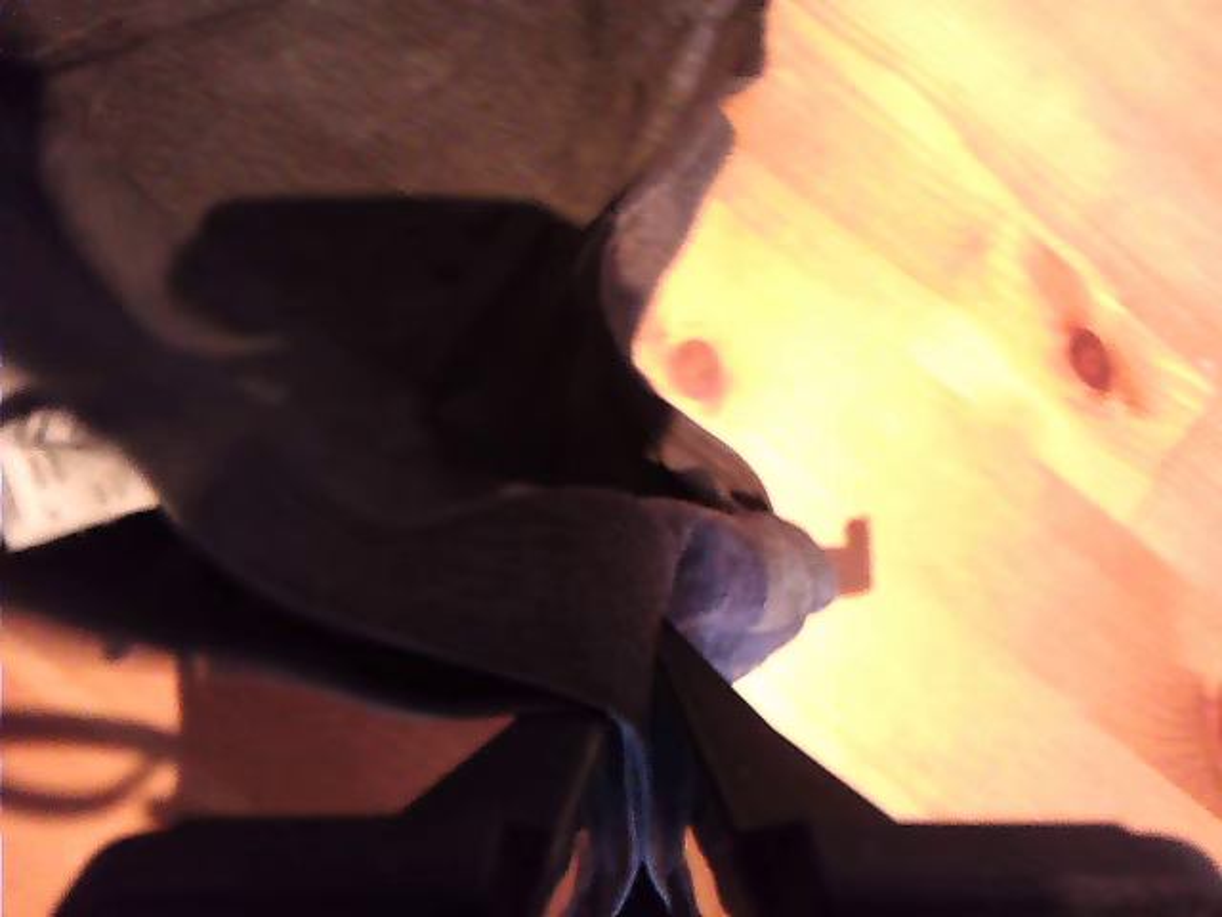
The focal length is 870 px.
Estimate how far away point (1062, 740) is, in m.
0.23
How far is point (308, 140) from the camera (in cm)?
20.2
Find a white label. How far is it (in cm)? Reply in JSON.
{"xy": [58, 478], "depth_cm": 18.5}
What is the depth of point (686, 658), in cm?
11.3
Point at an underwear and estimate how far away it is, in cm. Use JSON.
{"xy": [380, 381], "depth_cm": 20.1}
